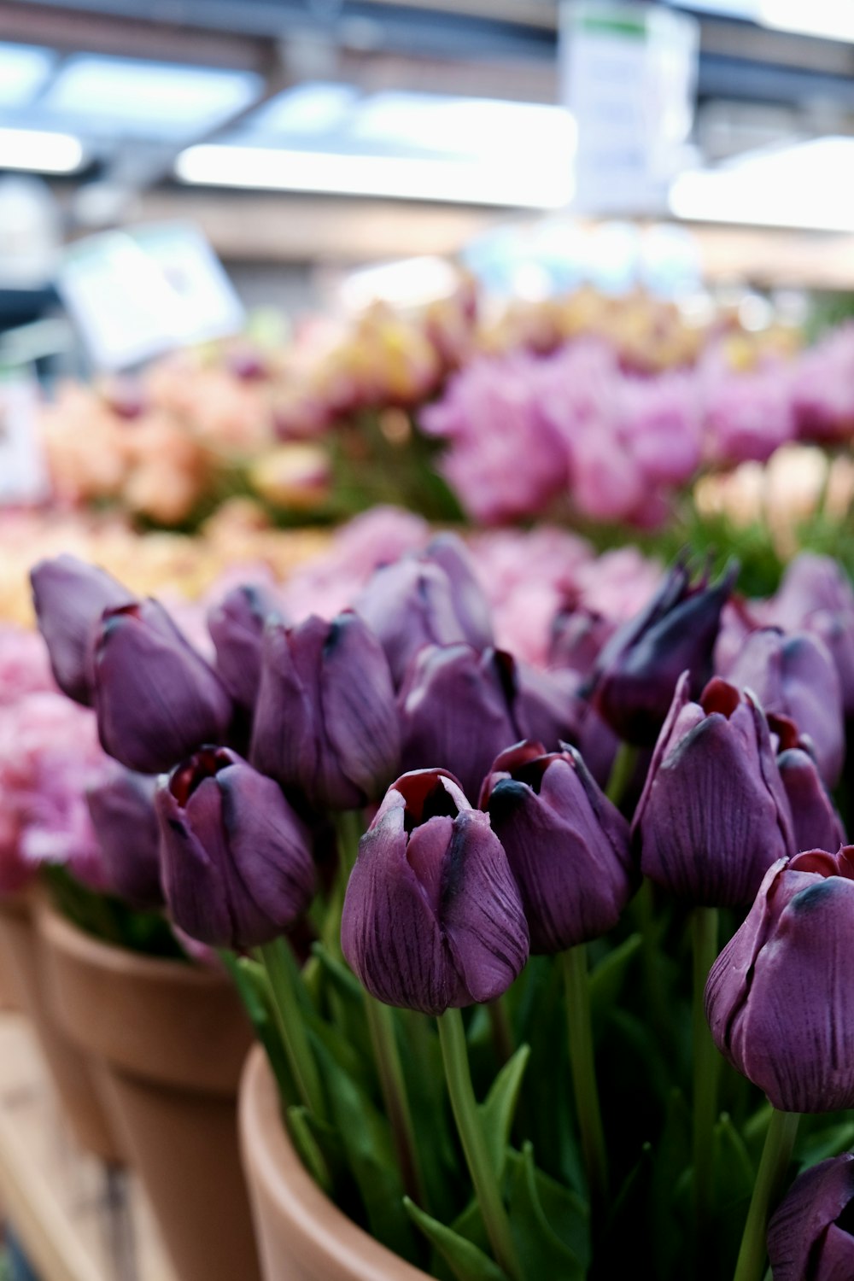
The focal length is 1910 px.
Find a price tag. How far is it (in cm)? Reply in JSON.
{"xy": [146, 292], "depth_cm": 231.5}
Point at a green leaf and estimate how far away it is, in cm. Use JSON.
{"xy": [369, 1157], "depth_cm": 64.8}
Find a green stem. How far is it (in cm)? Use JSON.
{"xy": [702, 1068], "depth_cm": 60.6}
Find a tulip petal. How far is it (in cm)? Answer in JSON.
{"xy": [394, 922], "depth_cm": 52.0}
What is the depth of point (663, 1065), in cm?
69.1
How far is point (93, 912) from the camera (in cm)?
101.7
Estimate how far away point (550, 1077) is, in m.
0.686
